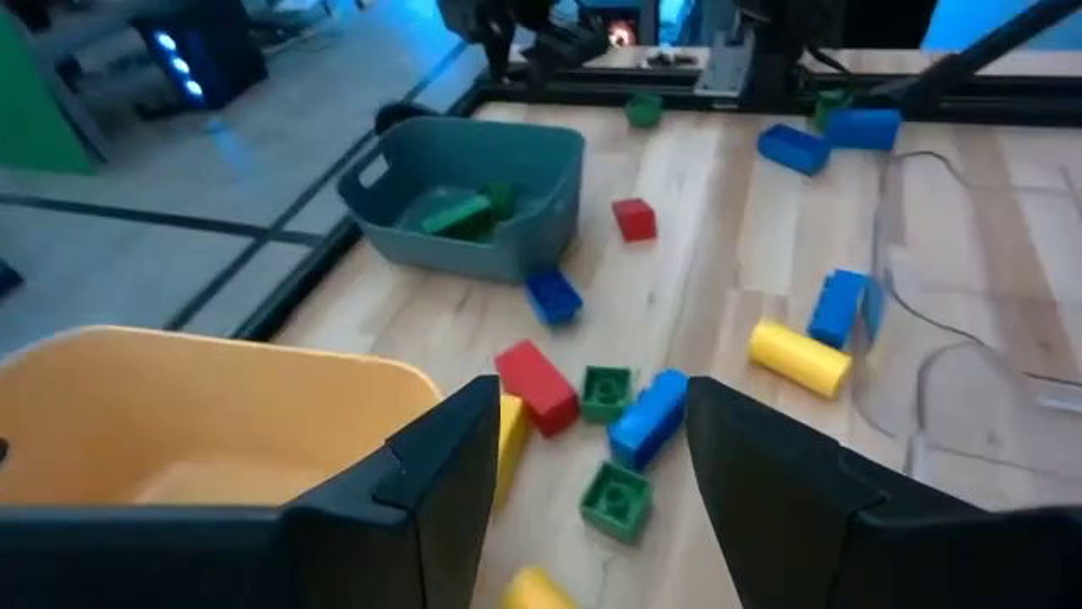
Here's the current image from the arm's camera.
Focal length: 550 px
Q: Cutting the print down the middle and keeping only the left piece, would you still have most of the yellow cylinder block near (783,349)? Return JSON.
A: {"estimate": "no"}
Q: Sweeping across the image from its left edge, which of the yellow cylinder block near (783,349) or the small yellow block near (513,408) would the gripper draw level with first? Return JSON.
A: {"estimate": "the small yellow block"}
